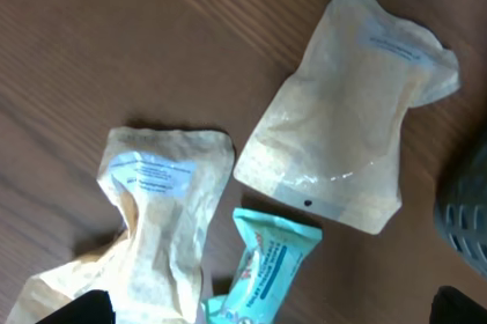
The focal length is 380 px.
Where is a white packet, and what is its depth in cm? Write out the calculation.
Pixel: (318, 161)
Opposite edges: (303, 209), (412, 23)
Size in the image = sqrt((412 - 303)^2 + (209 - 23)^2) = 216 px
True size: about 20.6 cm
Depth = focal length * true size / size in the image = 380 * 20.6 / 216 = 36.2 cm
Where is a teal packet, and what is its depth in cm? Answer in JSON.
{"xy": [241, 311], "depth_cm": 32.5}
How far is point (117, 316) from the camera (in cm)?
34.0
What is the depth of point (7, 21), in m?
0.35
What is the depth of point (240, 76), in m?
0.37
